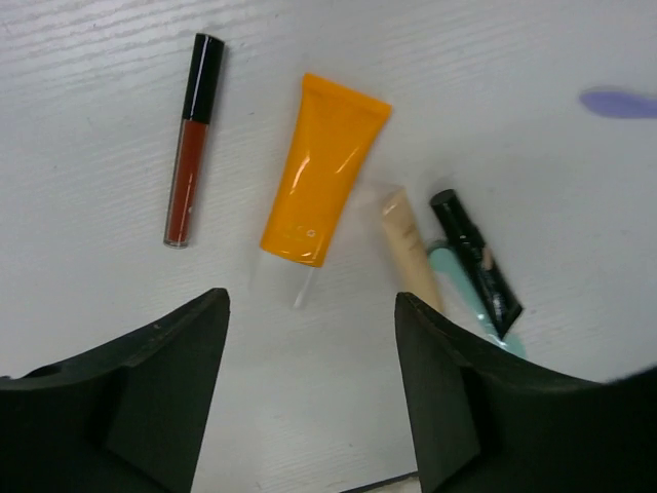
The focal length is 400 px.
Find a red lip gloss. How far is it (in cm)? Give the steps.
Pixel: (190, 139)
Endpoints: (175, 247), (210, 36)
Span in the image = √((210 − 175)² + (247 − 36)²) = 214 px
Actual span ≈ 10.2 cm
Distance = focal length × actual span / span in the image = 400 × 10.2 / 214 = 19.1 cm
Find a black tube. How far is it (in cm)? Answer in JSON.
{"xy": [474, 262], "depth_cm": 22.3}
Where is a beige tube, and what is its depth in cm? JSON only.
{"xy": [410, 252], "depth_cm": 22.0}
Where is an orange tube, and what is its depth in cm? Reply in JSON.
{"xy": [323, 169], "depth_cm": 20.1}
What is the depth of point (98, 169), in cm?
20.2
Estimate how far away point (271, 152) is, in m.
0.208
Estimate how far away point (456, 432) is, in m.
0.082
